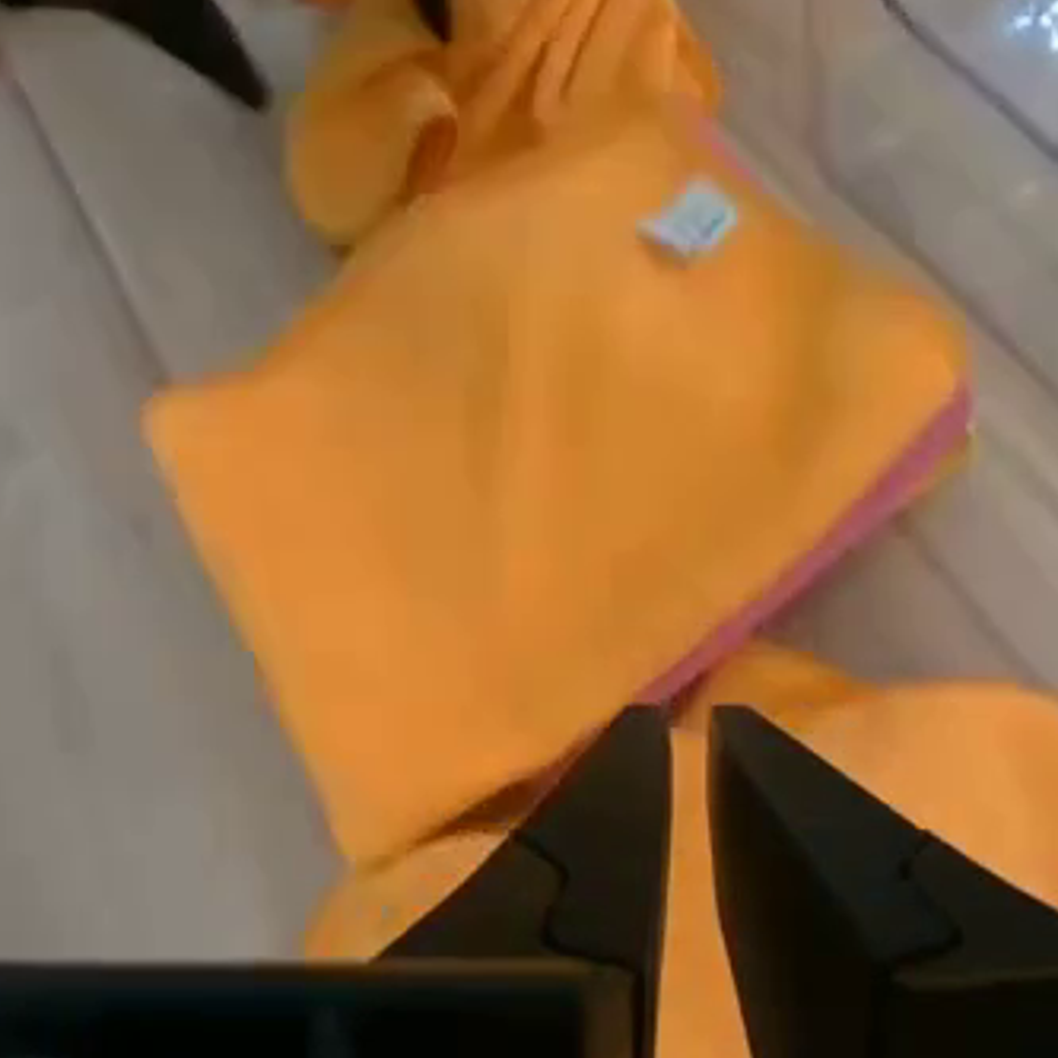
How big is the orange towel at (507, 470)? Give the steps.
True size ≈ 19.1 cm
Edge pixels: (241, 634), (850, 260)
Apparent size = √((850 − 241)² + (634 − 260)²) = 715 px
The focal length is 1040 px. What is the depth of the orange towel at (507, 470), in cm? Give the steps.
Distance from the camera = focal length × true size ÷ apparent size = 1040 × 19.1 ÷ 715 = 27.8 cm
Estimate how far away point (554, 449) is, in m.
0.276
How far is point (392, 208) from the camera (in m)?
0.335
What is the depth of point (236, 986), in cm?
3.6
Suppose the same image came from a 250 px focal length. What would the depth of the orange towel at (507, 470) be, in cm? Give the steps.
Distance from the camera = focal length × true size ÷ apparent size = 250 × 19.1 ÷ 715 = 6.7 cm
